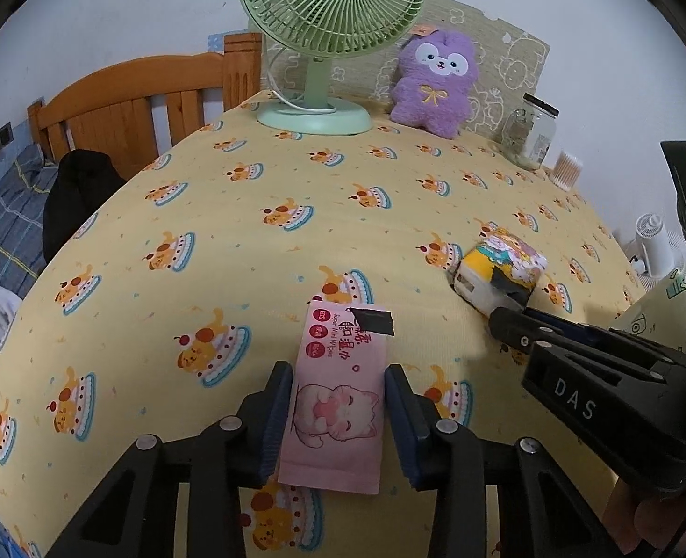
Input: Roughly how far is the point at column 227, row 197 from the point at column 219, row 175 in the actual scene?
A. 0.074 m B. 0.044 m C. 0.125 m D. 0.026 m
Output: B
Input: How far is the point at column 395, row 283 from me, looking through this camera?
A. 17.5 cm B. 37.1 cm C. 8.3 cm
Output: A
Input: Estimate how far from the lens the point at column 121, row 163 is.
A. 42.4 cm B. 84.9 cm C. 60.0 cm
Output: C
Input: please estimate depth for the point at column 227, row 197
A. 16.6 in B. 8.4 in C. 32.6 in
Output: B
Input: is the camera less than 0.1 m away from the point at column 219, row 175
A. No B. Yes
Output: A
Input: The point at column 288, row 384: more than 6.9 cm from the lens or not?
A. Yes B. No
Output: A
